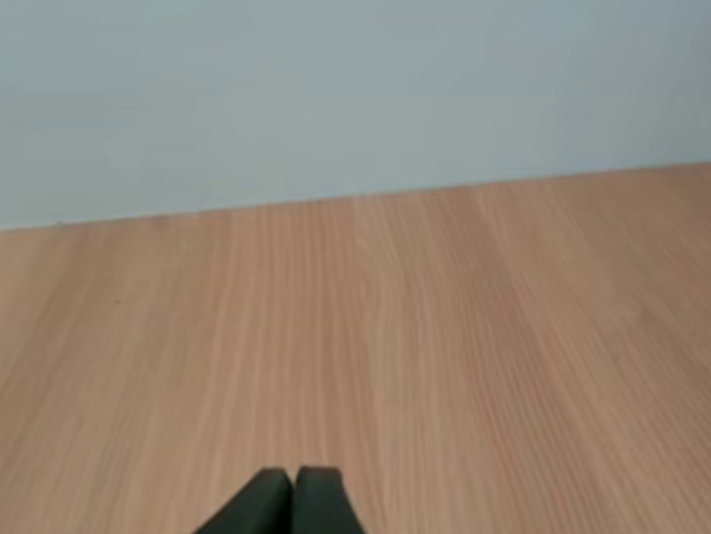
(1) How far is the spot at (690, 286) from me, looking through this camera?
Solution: The spot at (690, 286) is at a depth of 37.4 centimetres.
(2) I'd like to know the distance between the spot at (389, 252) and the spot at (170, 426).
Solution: The spot at (389, 252) and the spot at (170, 426) sit about 17.3 centimetres from each other.
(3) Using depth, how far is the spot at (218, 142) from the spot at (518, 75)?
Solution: Between the spot at (218, 142) and the spot at (518, 75), the distance is 19.9 centimetres.
